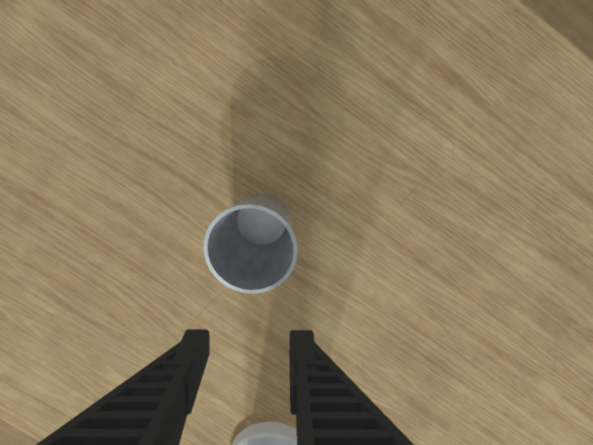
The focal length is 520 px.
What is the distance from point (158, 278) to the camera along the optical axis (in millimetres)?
495

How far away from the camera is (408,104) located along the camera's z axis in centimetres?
43.7

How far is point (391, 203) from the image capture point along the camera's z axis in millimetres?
463

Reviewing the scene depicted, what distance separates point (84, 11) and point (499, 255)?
16.50 inches

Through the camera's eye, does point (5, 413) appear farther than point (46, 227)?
Yes

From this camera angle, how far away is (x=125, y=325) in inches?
20.13

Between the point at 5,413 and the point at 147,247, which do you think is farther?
the point at 5,413

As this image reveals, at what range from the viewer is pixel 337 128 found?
446mm

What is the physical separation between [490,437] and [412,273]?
0.660 ft

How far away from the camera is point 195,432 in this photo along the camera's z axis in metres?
0.544

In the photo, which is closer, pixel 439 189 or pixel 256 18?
pixel 256 18

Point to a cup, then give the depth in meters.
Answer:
(252, 245), 0.471 meters

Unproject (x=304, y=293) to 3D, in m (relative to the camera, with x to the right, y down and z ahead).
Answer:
(0.007, 0.068, 0.493)

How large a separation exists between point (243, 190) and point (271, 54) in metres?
0.120

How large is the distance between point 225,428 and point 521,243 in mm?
349

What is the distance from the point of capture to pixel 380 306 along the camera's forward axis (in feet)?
1.616

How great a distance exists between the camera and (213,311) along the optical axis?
50.2cm

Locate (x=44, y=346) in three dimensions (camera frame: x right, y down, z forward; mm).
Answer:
(-256, 126, 523)
